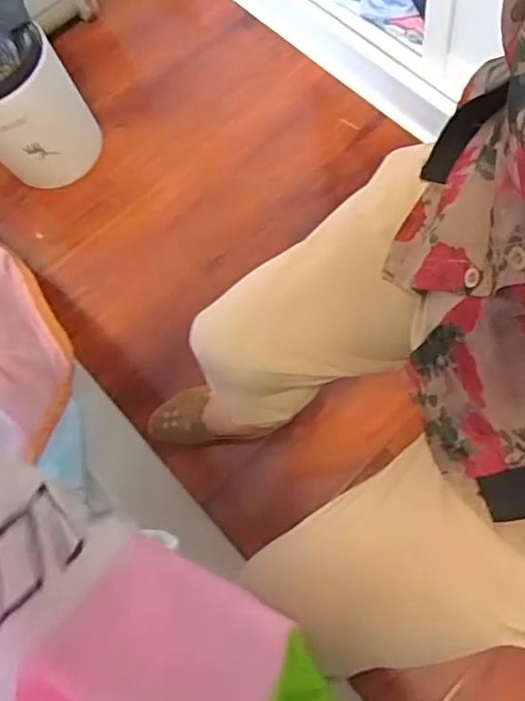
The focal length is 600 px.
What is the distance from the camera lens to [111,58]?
4.417 feet

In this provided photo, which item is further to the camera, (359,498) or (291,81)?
(291,81)

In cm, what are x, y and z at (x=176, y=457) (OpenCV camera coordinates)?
(-14.0, 17.5, 104.6)

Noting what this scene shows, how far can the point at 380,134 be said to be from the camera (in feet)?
3.69

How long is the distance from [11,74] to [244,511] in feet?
2.74

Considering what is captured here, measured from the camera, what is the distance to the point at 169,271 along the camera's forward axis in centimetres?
117.5

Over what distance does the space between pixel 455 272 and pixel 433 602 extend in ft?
0.76

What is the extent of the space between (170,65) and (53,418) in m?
0.98

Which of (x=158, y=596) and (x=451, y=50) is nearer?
(x=158, y=596)

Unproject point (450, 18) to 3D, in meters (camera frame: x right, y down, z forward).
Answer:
(0.318, -0.563, 0.936)

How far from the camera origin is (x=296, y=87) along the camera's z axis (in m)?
1.22

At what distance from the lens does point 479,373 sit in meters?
0.37

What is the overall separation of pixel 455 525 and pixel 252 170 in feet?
3.00

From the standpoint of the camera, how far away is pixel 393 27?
1049 millimetres

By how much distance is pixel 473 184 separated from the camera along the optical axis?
0.36 meters

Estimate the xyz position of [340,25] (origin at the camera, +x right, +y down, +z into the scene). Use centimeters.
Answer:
(15.9, -65.7, 113.7)

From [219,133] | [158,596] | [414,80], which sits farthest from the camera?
[219,133]

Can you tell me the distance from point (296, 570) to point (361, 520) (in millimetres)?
62

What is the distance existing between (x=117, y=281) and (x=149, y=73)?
1.723 feet

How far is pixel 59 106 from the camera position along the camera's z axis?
1.13m

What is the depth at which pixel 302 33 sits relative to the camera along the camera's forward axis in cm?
120.8

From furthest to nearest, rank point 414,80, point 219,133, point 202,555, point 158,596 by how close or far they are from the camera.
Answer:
1. point 219,133
2. point 414,80
3. point 202,555
4. point 158,596

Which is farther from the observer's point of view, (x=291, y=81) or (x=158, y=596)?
(x=291, y=81)
